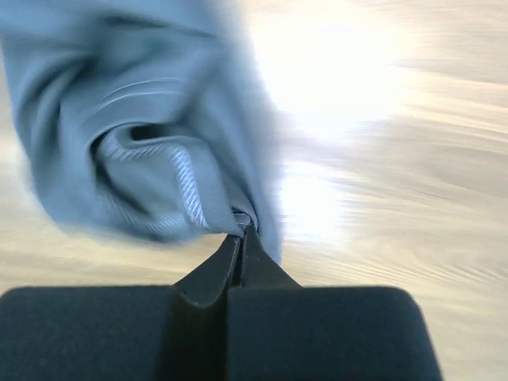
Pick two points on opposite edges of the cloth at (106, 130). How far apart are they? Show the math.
Physical size ≈ 14.5 cm
Opposite edges: (17, 130), (268, 130)
Size in pixels = 268 - 17 = 251 px
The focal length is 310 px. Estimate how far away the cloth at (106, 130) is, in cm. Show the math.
Distance = focal length * physical size / size in pixels = 310 * 14.5 / 251 = 17.9 cm
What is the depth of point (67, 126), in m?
0.171
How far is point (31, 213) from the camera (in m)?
0.197
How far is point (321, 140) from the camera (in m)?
0.203
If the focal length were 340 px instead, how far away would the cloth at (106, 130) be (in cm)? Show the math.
Distance = focal length * physical size / size in pixels = 340 * 14.5 / 251 = 19.6 cm
